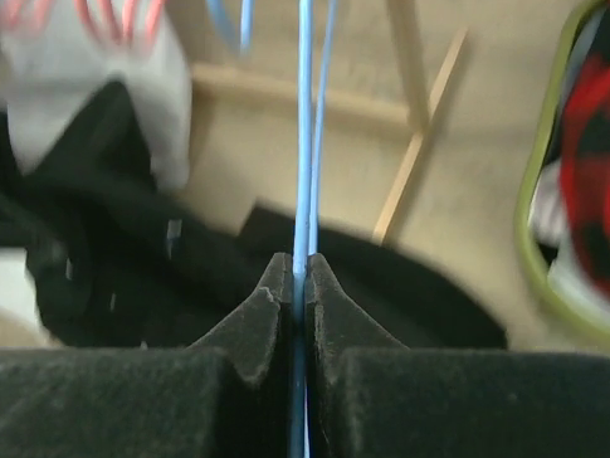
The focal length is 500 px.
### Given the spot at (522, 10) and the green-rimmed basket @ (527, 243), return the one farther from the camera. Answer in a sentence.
The spot at (522, 10) lies farther out.

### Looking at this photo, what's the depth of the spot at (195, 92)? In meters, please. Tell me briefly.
0.651 m.

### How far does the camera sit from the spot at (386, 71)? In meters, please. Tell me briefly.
About 0.577 m.

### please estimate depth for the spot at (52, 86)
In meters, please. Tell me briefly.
0.612 m, roughly.

